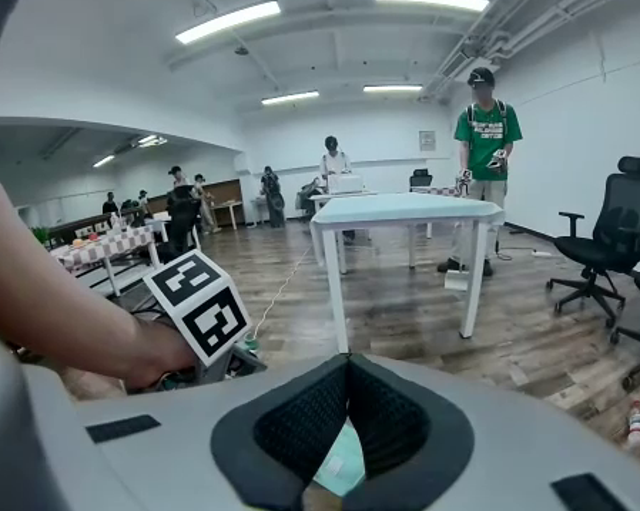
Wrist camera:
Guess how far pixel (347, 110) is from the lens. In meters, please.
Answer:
Roughly 4.615 meters.
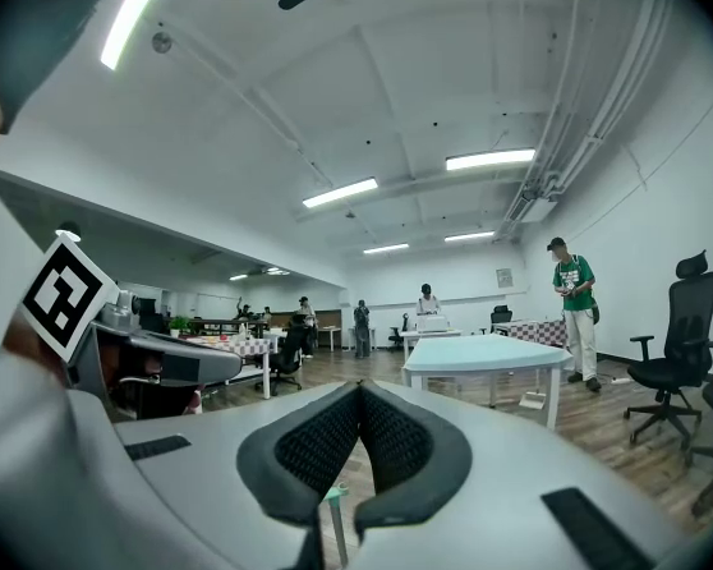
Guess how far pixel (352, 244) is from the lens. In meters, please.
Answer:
Roughly 5.622 meters.
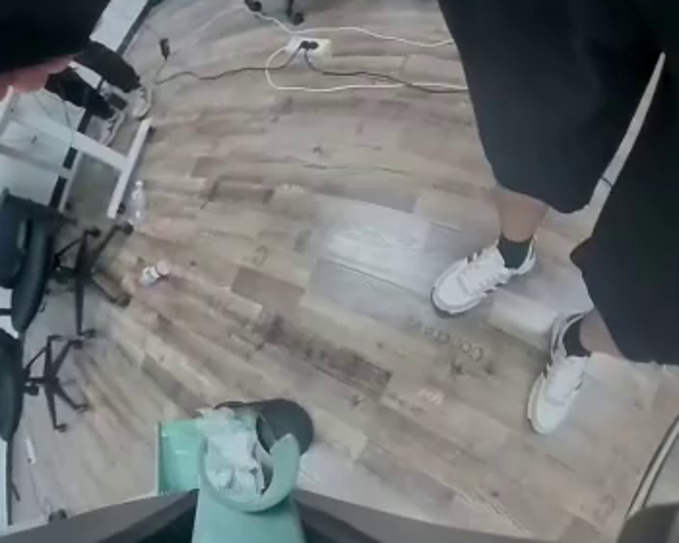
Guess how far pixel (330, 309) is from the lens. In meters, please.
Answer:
Roughly 0.852 meters.
